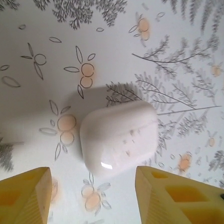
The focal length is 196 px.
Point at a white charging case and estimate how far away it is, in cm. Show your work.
Position in the image: (119, 138)
Edge pixels: (112, 106), (128, 169)
Size in pixels = sqrt((128 - 112)^2 + (169 - 106)^2) = 65 px
Physical size ≈ 4.2 cm
Distance = focal length * physical size / size in pixels = 196 * 4.2 / 65 = 12.7 cm
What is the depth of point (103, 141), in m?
0.12
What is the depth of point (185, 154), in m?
0.19
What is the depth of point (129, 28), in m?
0.14
